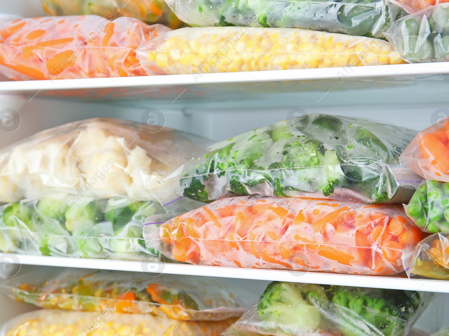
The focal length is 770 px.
the bag of corn kernel seen at 258,50 size along longest axis - 8.5 inches
